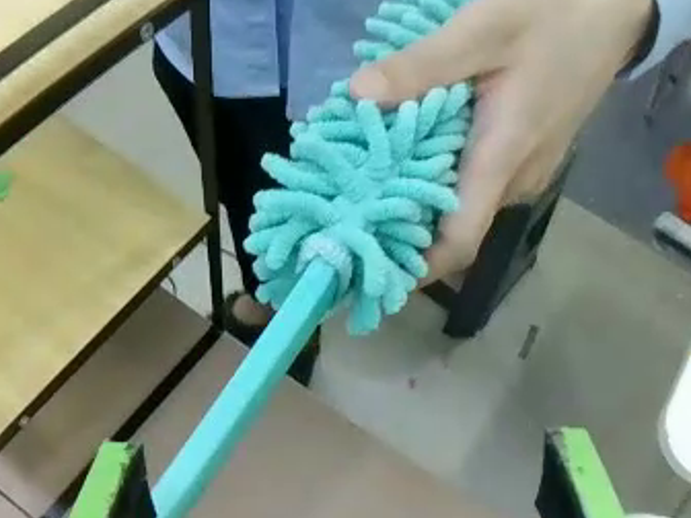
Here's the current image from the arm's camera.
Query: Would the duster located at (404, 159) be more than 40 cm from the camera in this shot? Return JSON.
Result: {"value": false}
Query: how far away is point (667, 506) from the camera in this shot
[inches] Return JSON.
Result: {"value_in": 56.2}
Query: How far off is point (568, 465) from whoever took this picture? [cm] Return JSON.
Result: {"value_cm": 12.4}
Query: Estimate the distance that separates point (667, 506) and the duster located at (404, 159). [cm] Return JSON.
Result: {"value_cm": 147.5}
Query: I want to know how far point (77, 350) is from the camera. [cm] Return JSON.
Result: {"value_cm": 38.2}
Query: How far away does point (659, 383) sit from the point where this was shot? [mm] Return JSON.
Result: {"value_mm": 1579}
